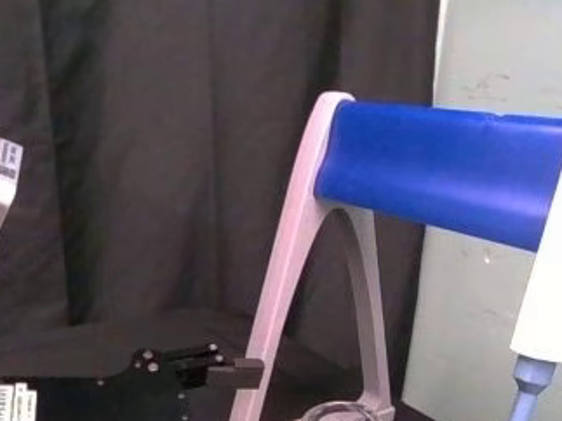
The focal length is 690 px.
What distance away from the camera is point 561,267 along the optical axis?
30.5 centimetres

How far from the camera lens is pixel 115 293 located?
0.827 metres

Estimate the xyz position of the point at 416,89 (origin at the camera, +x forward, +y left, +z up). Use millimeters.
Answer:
(937, -181, 159)

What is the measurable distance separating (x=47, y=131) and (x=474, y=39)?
0.539 m

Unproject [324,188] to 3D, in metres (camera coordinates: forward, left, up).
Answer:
(0.485, -0.031, 0.014)

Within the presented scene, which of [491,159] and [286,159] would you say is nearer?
[491,159]

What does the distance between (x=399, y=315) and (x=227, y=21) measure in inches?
19.57

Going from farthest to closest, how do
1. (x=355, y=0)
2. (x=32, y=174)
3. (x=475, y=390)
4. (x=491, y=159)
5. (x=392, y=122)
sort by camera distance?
(x=475, y=390), (x=355, y=0), (x=32, y=174), (x=392, y=122), (x=491, y=159)

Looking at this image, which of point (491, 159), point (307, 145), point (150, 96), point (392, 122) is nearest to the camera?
point (491, 159)

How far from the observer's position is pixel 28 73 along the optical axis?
0.704 meters

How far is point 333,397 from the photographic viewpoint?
63.3 centimetres

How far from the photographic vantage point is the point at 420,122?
0.429m

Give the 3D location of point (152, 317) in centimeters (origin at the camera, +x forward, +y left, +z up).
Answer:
(83.6, 15.8, -13.2)

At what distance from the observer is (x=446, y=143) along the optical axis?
409 millimetres

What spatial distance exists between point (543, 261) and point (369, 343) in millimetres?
282

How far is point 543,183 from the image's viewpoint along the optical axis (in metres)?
0.354

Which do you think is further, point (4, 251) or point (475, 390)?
point (475, 390)

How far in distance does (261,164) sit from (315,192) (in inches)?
15.15

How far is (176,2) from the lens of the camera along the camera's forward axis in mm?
780

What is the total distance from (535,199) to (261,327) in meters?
0.225

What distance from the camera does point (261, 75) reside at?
84.5 cm

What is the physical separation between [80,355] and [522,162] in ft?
1.701

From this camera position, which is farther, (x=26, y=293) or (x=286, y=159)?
(x=286, y=159)
